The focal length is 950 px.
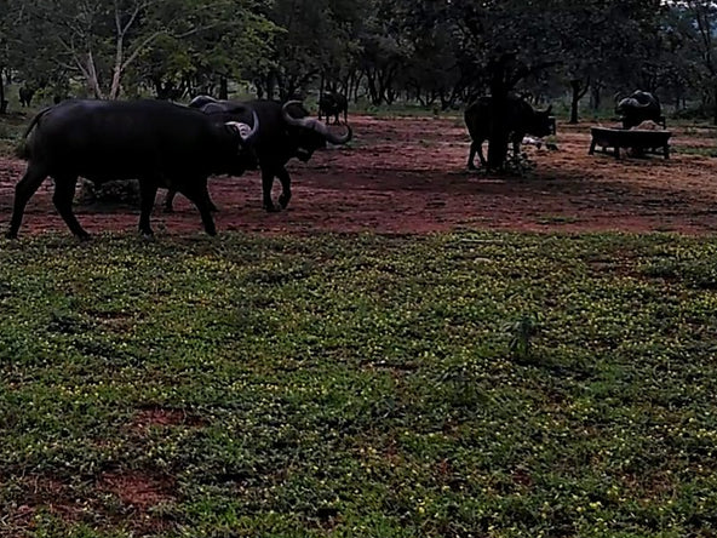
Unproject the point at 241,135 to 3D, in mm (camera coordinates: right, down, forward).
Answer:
(-1540, -1757, 12334)

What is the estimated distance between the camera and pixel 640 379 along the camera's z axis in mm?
6662

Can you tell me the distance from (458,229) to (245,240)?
320 cm

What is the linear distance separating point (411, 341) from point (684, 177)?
16870 millimetres

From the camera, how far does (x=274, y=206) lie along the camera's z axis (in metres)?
14.3

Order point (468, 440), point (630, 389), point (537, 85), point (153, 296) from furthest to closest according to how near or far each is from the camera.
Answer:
point (537, 85)
point (153, 296)
point (630, 389)
point (468, 440)

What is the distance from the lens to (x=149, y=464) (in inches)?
190

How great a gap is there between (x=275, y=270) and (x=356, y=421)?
4.02m

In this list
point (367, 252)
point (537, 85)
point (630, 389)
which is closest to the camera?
point (630, 389)

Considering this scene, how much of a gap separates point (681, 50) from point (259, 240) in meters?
13.8

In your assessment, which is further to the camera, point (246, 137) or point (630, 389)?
point (246, 137)

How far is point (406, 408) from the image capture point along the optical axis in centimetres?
578

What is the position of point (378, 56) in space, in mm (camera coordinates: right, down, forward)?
(1213, -13636, 60815)

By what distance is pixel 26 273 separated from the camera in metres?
8.61

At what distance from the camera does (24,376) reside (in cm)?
590

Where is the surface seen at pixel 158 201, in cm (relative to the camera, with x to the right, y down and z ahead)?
(-310, -104, 1445)

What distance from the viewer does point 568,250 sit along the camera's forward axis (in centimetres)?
1111

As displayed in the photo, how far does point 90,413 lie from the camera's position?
535 centimetres

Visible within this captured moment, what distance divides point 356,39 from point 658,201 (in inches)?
1055

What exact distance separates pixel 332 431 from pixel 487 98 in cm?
1840

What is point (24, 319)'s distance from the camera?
7088 millimetres

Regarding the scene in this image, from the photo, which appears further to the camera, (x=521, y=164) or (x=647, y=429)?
(x=521, y=164)

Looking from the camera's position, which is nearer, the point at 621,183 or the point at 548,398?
the point at 548,398
